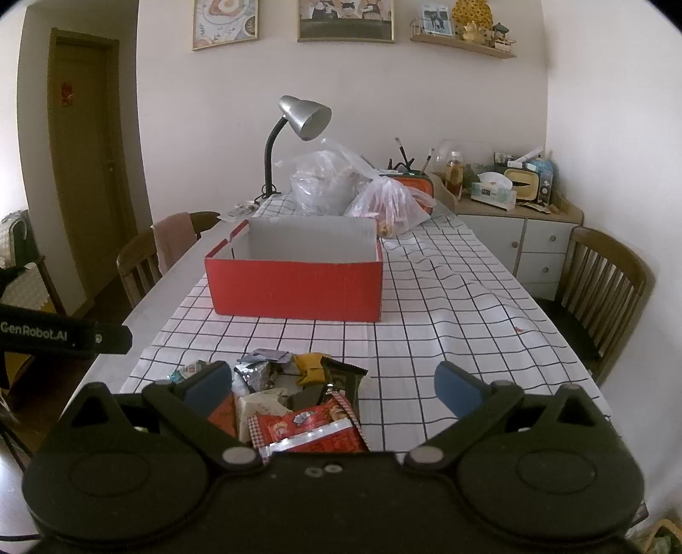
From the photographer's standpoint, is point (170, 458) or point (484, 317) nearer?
point (170, 458)

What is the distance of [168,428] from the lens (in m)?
0.06

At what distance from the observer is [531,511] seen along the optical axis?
0.04m

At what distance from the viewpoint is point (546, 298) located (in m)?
1.13

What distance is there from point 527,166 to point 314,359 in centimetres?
120.6

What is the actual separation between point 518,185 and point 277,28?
45.16 inches

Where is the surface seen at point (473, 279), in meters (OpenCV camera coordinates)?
(0.287, -0.021, 0.614)

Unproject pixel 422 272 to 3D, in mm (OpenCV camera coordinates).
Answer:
(181, -35, 637)

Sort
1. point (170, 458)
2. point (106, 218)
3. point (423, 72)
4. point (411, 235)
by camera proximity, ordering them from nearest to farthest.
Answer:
1. point (170, 458)
2. point (411, 235)
3. point (423, 72)
4. point (106, 218)

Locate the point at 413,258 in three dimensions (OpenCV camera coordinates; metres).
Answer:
(0.177, -0.069, 0.697)

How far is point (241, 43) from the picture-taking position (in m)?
0.95

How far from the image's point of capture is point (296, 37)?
94.9cm

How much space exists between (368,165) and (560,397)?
0.78 metres

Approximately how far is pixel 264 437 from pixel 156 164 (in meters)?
1.35

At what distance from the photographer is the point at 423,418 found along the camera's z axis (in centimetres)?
33.1

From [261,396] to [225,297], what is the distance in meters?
0.23

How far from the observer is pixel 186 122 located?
109.7 centimetres

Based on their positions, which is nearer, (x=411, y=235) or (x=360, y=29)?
(x=411, y=235)

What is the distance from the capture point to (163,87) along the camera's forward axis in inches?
39.67

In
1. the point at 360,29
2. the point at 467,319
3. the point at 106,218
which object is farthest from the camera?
the point at 106,218

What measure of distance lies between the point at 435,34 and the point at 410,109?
34.5cm

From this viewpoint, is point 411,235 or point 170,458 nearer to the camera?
point 170,458

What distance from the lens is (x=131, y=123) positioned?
204.2 cm
